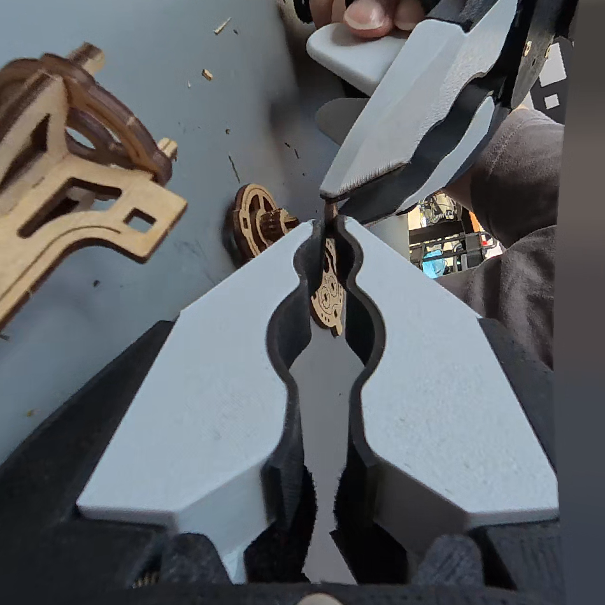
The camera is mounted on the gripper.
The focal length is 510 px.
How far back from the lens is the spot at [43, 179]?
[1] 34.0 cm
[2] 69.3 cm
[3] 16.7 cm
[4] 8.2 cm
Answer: [4]
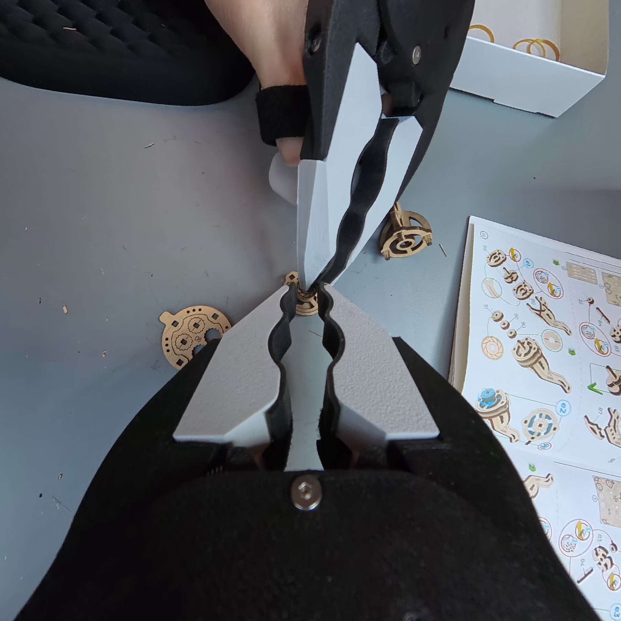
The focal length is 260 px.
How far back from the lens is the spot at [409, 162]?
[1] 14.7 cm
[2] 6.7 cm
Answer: [1]
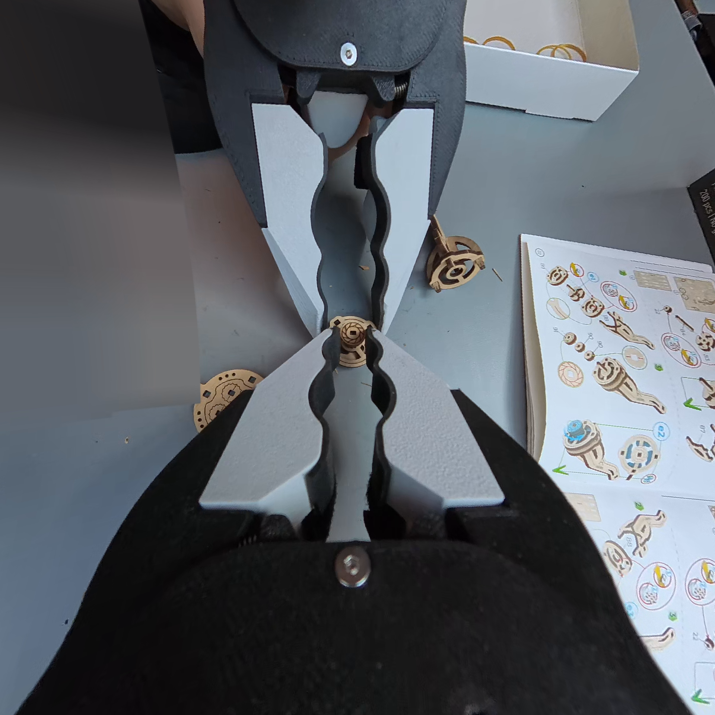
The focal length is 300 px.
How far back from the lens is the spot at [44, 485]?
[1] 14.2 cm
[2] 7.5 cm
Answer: [1]
